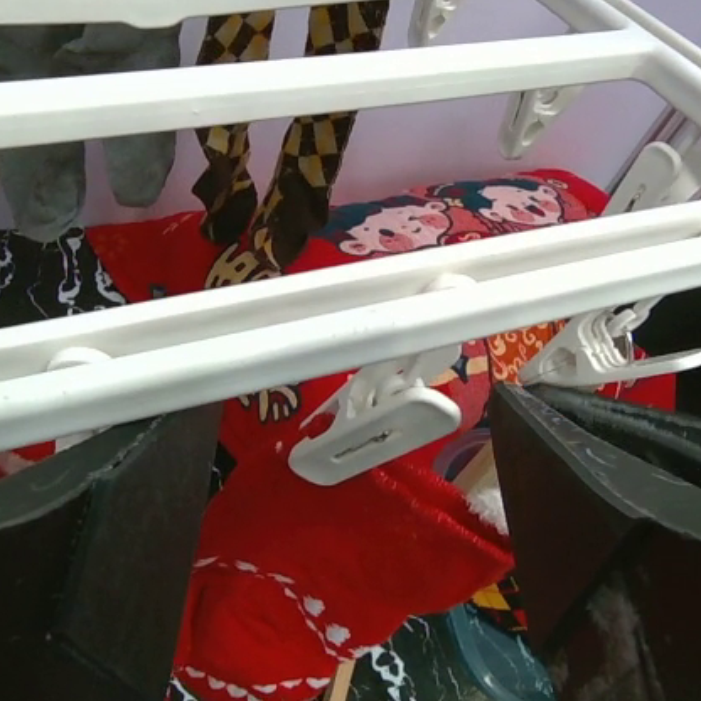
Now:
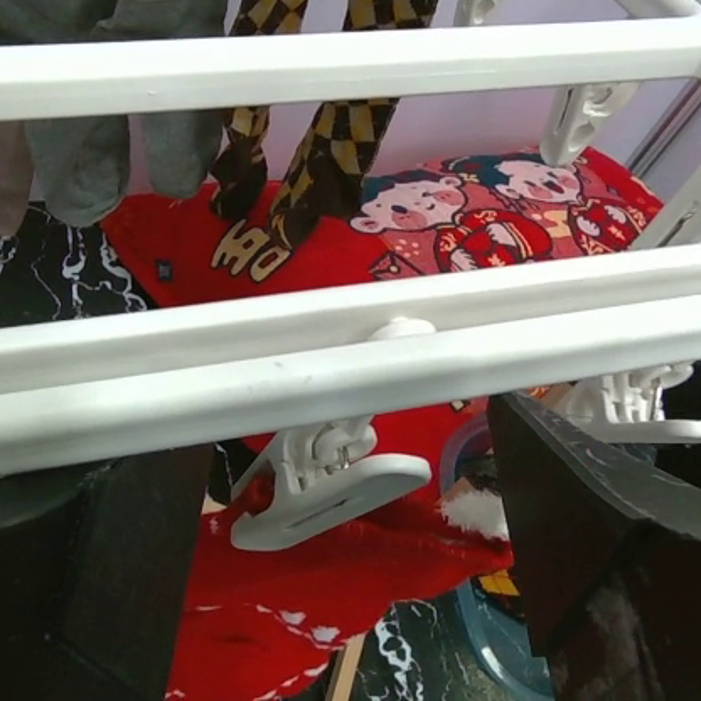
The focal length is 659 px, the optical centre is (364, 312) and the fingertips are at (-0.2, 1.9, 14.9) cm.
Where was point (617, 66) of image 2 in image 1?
[562, 73]
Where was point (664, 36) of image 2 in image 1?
[601, 46]
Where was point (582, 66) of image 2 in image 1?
[530, 75]
